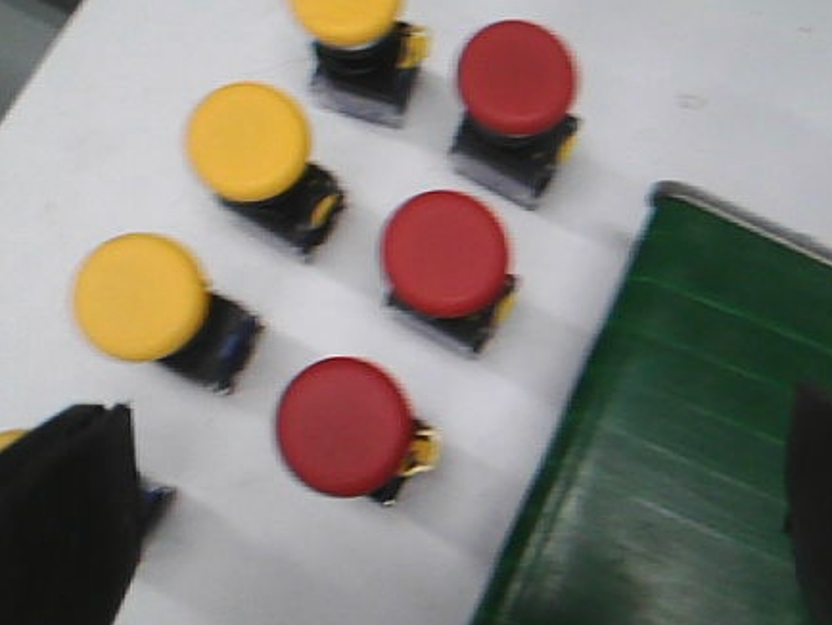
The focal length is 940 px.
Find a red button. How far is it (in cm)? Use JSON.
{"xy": [346, 426], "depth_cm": 25.4}
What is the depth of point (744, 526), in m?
0.25
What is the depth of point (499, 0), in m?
0.38
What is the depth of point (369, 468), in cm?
25.1
